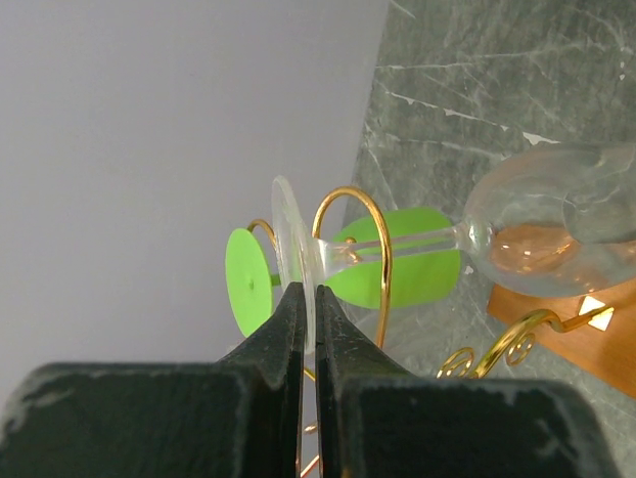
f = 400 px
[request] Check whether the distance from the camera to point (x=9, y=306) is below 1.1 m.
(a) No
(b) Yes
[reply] b
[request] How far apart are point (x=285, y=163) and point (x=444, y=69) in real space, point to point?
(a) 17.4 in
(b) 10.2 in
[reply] b
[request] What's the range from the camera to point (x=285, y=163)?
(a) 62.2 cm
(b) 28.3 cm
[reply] a
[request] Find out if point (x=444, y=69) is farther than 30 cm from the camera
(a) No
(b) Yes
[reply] b
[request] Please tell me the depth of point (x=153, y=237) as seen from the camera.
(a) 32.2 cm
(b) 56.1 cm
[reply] b
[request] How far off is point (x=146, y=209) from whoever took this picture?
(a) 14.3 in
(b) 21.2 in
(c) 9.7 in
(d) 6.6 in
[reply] b
